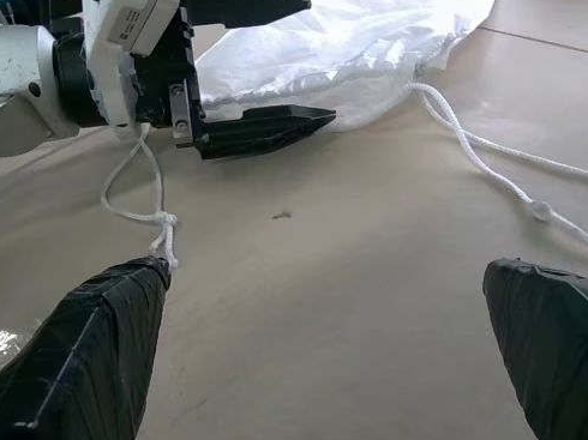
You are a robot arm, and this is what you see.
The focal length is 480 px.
farther from lens, the spot at pixel x=77, y=65 or the spot at pixel x=307, y=4: The spot at pixel x=307, y=4
3D dist the spot at pixel x=107, y=214 to the spot at pixel x=252, y=78: 13 centimetres
the spot at pixel x=337, y=403 z-depth: 13 centimetres
the spot at pixel x=111, y=427 depth: 7 centimetres
nearest to cam (the spot at pixel x=564, y=348|the spot at pixel x=252, y=78): The spot at pixel x=564, y=348
range to the spot at pixel x=107, y=214: 23 centimetres
